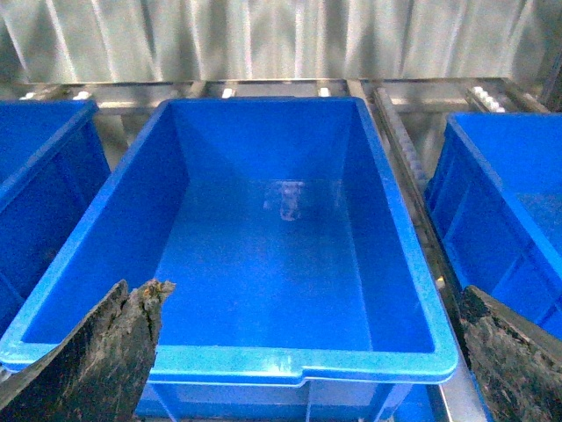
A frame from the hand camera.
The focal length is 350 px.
Q: How much farther forward along the gripper's axis is the box at (299,362) than the fingertips?
1. 1.7 inches
2. 3.3 inches
3. 6.4 inches
4. 0.9 inches
A: 2. 3.3 inches
Q: Up or down, and how much, to bring the fingers in line with the box at (299,362) in the wrist camera picture?
1. down by 5.6 inches
2. up by 5.6 inches
A: 1. down by 5.6 inches
